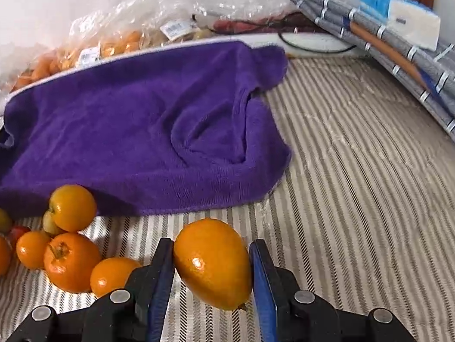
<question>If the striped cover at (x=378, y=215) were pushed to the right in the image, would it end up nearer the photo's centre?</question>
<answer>No.</answer>
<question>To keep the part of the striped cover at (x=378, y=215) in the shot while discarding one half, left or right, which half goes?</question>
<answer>Left.</answer>
